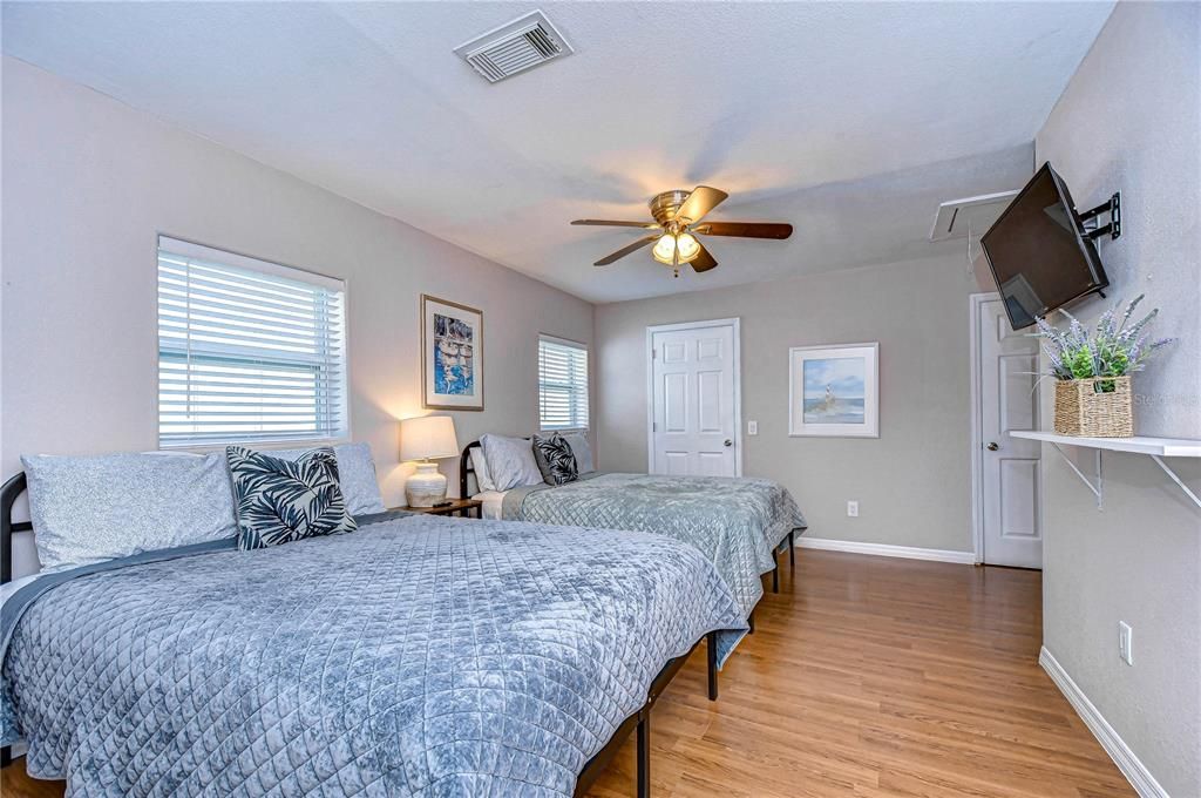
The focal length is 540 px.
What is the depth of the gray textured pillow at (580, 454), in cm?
472.3
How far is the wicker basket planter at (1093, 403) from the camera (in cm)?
158.4
